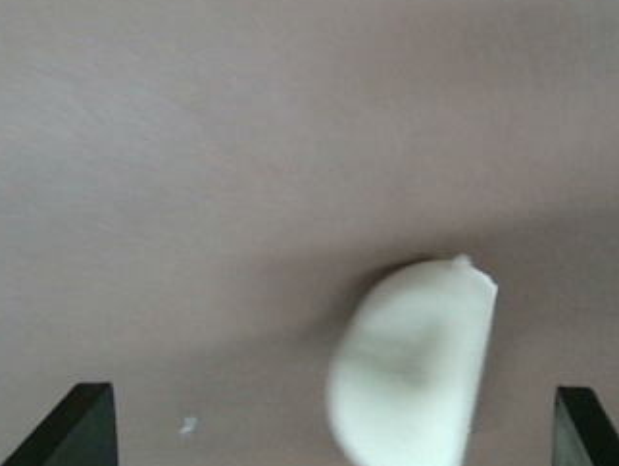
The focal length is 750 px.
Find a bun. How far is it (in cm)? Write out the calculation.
Position in the image: (414, 378)
Edge pixels: (334, 353), (478, 383)
Apparent span = sqrt((478 - 334)^2 + (383 - 353)^2) = 147 px
Real span ≈ 4.4 cm
Distance from the camera = focal length * real span / apparent span = 750 * 4.4 / 147 = 22.4 cm
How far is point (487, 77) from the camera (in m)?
0.24
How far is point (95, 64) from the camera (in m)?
0.24
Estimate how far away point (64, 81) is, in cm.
23.8
